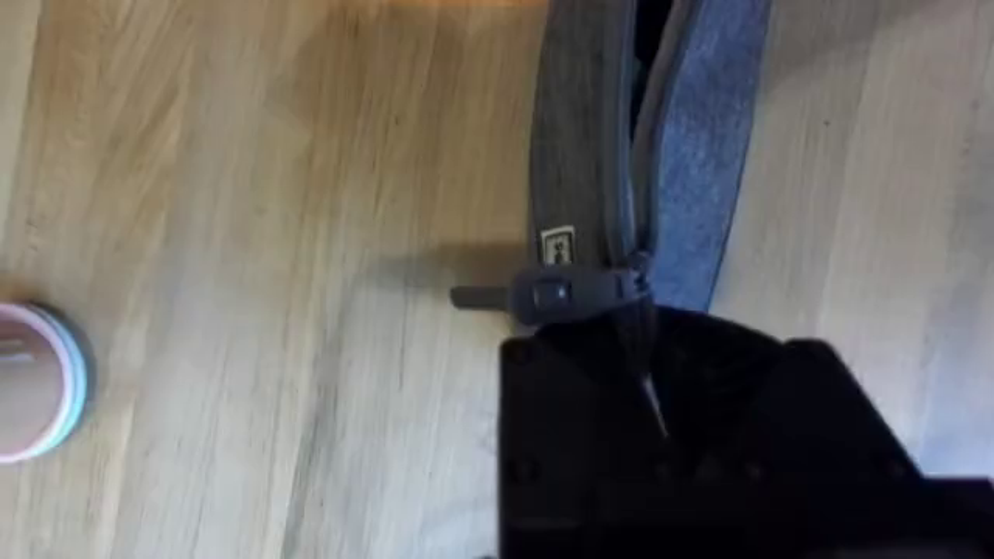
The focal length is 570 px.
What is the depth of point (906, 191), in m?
0.252
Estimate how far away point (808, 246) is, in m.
0.257
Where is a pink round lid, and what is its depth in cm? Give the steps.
Position in the image: (31, 406)
Opposite edges: (47, 306), (47, 452)
Apparent span = 452 - 306 = 146 px
Physical span: about 7.4 cm
Distance from the camera = focal length * physical span / apparent span = 570 * 7.4 / 146 = 28.9 cm
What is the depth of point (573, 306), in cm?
17.0
